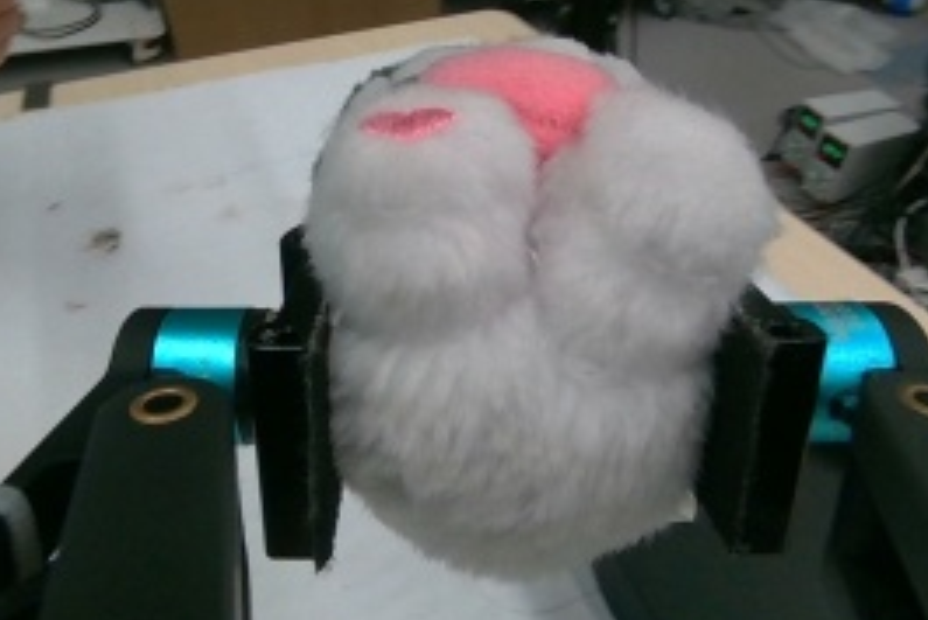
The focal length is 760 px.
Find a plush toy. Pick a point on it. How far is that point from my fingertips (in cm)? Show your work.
Where the fingertips would meet: pixel (480, 288), depth ≈ 11.2 cm
Plush toy: pixel (541, 215), depth ≈ 8.4 cm
Forward = object depth - fingertip depth = 8.4 - 11.2 = -2.8 cm
Right of the fingertips ≈ 0.4 cm
Down from the fingertips ≈ -1.0 cm
Distance = √(forward² + right² + down²) = √((-2.8)² + 0.4² + (-1.0)²) = 3.0 cm
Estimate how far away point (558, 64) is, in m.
0.094
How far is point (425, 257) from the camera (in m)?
0.077
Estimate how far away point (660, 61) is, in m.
2.212
